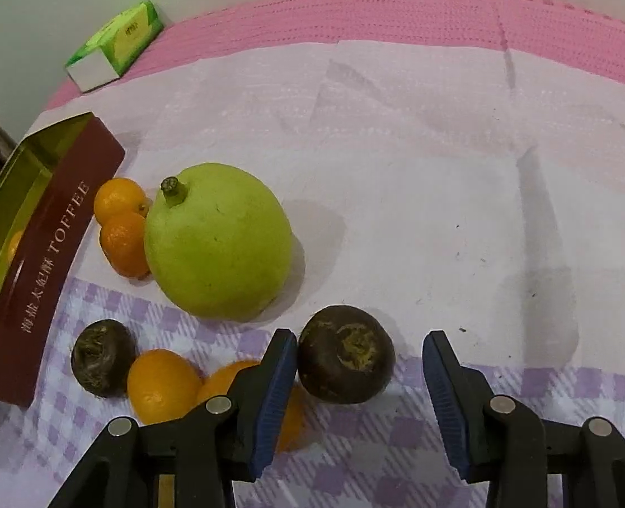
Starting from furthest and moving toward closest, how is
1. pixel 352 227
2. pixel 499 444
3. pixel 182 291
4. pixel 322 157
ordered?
pixel 322 157 > pixel 352 227 > pixel 182 291 > pixel 499 444

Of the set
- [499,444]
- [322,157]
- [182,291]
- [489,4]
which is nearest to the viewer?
[499,444]

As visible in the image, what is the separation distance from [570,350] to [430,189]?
0.103 metres

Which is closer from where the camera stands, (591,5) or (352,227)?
(352,227)

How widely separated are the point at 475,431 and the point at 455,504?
6.6 cm

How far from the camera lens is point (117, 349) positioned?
14.9 cm

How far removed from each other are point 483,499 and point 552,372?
5.8 centimetres

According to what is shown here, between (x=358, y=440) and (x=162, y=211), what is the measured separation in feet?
0.381

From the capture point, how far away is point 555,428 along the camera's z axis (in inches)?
2.50

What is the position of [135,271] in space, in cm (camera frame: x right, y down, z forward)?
(-9.9, 1.0, 17.5)

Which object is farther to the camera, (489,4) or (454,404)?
(489,4)

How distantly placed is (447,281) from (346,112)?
0.419 feet

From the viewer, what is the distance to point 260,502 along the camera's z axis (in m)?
0.118

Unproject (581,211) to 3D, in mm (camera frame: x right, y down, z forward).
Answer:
(133, -21, 133)

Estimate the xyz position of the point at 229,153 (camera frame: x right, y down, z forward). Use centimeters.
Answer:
(-5.6, -6.6, 21.6)

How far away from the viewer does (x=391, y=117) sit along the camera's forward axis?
0.640 feet

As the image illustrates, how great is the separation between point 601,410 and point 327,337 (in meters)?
0.112

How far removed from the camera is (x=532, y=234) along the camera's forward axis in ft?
0.445

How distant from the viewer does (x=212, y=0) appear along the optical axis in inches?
14.20

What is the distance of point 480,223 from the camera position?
0.149m

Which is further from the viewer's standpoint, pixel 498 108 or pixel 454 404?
pixel 498 108

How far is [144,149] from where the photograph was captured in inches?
9.81

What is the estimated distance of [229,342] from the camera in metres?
0.155
